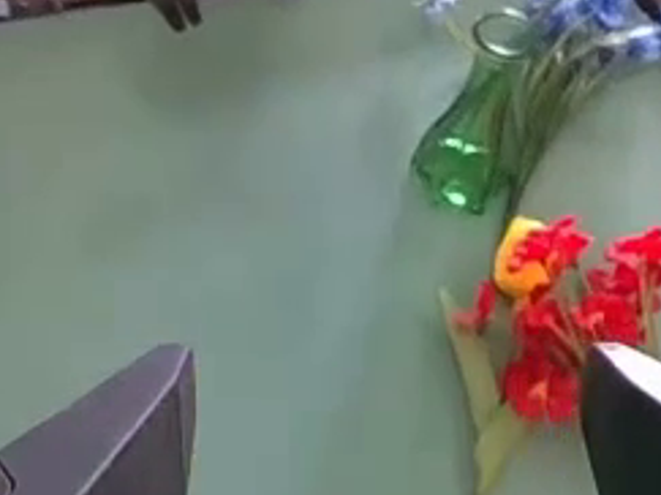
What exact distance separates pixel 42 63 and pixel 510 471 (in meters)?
0.405

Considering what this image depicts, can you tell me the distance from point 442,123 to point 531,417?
18.2 centimetres

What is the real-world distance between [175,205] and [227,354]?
0.108 meters

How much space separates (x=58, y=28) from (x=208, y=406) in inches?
12.00

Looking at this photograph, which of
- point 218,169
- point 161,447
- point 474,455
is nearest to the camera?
point 161,447

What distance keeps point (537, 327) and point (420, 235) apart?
10.7 centimetres

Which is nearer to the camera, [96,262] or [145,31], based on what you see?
[96,262]

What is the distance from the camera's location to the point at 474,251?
55.1 cm

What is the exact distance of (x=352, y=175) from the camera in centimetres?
57.5

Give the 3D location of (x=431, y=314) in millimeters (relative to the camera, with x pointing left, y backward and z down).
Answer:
(-60, -525, 39)

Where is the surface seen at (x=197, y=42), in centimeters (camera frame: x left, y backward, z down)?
(9.5, -63.0, -14.7)

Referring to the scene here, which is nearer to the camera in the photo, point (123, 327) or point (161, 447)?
point (161, 447)

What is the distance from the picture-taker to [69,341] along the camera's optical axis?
0.497 metres

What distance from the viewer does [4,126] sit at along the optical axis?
57.3 cm

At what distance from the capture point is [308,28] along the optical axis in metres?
0.642

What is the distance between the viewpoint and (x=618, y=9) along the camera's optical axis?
2.008 ft

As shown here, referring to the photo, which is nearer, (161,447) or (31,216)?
(161,447)

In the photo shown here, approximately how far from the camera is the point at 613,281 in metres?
0.526

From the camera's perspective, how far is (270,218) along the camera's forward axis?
1.810 feet

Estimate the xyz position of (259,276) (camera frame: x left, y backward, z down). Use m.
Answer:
(0.042, -0.530, 0.017)

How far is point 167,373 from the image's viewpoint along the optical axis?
0.308 feet

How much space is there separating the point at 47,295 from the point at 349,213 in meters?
0.189

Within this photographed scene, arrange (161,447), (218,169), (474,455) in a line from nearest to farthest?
(161,447) < (474,455) < (218,169)
